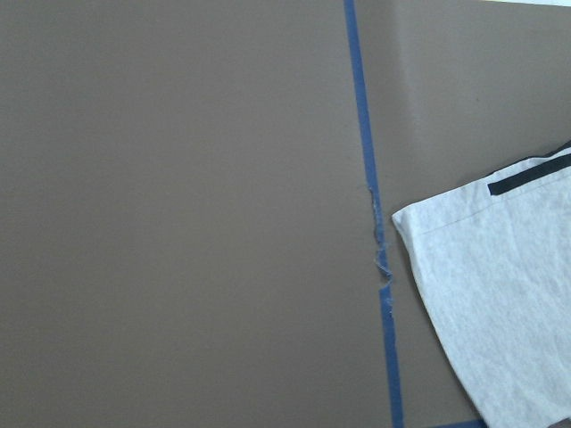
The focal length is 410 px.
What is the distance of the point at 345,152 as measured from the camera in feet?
1.207

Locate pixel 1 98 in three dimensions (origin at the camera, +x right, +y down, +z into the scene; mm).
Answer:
(-224, -93, 324)

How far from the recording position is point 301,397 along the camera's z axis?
1.029 ft

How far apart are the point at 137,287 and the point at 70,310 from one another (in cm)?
4.8

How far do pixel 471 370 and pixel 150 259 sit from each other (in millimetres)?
274

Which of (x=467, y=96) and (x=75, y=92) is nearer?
(x=75, y=92)

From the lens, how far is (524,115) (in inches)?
16.25

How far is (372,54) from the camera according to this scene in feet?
1.300

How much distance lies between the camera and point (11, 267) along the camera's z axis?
29.8 centimetres

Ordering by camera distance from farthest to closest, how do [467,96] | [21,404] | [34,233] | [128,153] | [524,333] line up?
[467,96] → [524,333] → [128,153] → [34,233] → [21,404]

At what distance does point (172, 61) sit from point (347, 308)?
0.257 metres

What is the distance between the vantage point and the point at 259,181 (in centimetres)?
34.7

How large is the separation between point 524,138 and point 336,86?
194 millimetres

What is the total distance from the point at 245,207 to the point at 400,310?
0.505 ft

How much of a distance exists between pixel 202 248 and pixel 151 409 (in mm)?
120

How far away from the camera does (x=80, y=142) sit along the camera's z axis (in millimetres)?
328

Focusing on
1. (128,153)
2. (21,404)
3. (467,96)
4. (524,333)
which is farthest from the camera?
(467,96)

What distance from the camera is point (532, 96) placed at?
0.420 metres

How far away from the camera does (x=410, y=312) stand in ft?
1.134

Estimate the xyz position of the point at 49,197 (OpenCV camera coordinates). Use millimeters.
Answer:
(-179, -14, 314)

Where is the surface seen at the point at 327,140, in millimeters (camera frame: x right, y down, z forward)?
(37, -67, 367)

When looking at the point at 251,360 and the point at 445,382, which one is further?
the point at 445,382

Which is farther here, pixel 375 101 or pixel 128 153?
pixel 375 101
